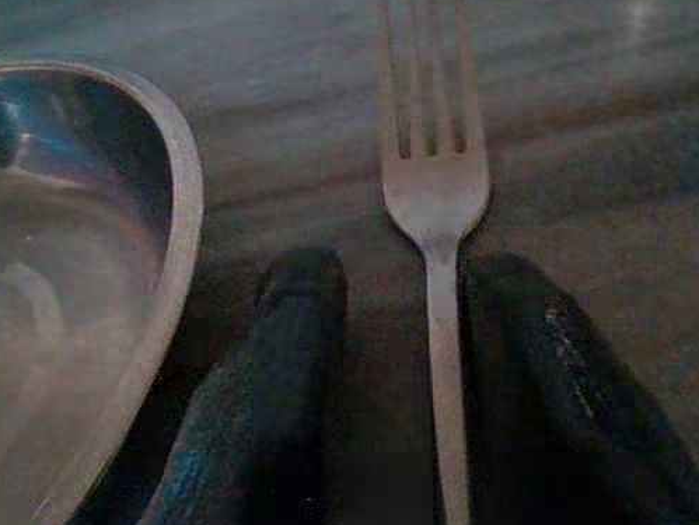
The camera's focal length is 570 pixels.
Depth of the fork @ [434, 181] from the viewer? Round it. Roughly 12 centimeters
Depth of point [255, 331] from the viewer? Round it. Roughly 7 centimeters
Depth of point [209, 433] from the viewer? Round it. Roughly 6 centimeters
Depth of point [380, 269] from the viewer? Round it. Roughly 12 centimeters
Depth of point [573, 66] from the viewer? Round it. Roughly 14 centimeters
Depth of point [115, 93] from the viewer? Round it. Roughly 13 centimeters
